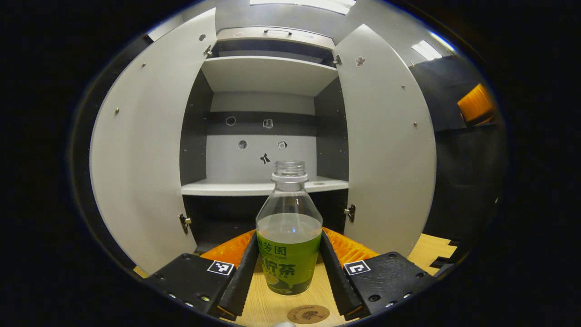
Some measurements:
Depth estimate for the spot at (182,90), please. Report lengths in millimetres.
About 218 millimetres
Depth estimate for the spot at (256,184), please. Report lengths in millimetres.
About 422 millimetres
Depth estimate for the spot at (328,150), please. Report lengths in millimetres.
About 543 millimetres
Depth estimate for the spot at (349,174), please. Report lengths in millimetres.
About 397 millimetres
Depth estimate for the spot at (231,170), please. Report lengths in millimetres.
About 564 millimetres
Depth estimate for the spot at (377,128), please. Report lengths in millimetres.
About 285 millimetres
